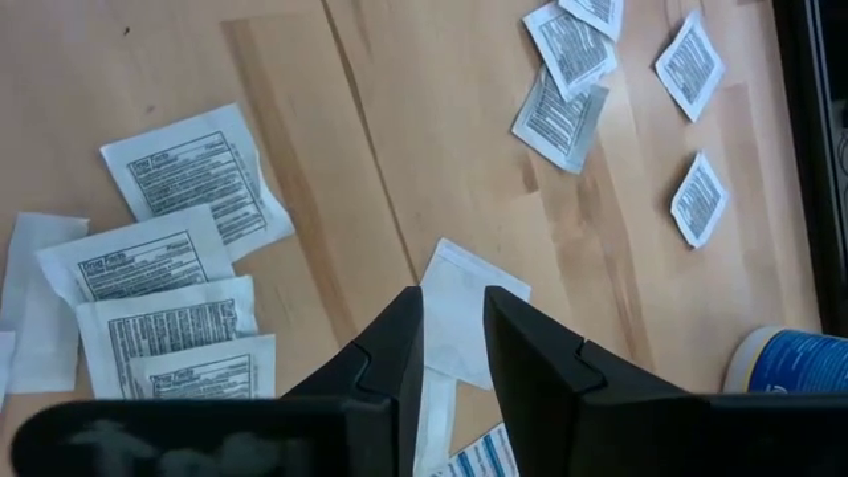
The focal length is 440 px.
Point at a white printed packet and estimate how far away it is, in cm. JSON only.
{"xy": [183, 166], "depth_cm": 16.1}
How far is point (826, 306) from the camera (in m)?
0.376
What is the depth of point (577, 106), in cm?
24.3
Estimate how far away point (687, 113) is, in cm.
28.9
